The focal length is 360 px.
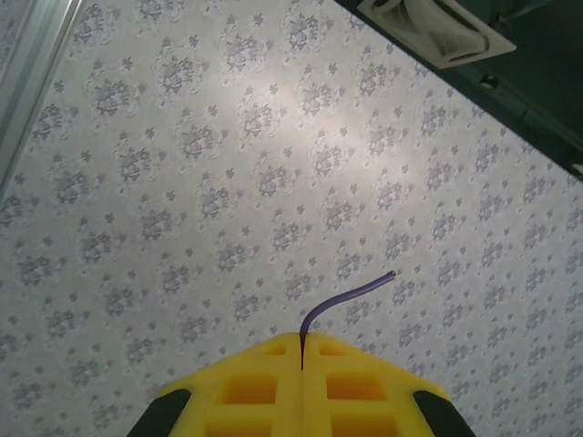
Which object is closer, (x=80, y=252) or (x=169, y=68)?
(x=169, y=68)

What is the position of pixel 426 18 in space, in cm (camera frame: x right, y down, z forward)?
(86.8, -133.1, 234.9)

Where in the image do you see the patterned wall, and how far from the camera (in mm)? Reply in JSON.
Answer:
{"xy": [229, 182], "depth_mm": 505}

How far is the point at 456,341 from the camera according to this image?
65.9cm

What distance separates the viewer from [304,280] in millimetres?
567

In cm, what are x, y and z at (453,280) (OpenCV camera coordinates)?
(27.5, 10.8, 62.3)

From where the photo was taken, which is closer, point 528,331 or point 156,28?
point 156,28

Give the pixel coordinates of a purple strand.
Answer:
(355, 291)

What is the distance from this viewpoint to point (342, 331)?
605 mm

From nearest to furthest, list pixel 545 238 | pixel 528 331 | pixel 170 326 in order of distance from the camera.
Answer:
pixel 170 326
pixel 545 238
pixel 528 331

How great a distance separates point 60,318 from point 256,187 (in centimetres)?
33.8

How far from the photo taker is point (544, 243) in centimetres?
64.1

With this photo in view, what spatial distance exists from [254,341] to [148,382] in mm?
178

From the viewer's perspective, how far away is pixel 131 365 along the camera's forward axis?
1.793 ft

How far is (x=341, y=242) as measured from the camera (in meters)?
0.563

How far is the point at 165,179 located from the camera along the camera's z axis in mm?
488

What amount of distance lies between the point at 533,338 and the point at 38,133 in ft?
2.940

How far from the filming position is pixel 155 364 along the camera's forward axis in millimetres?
554

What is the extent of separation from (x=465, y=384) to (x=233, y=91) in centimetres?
67.8
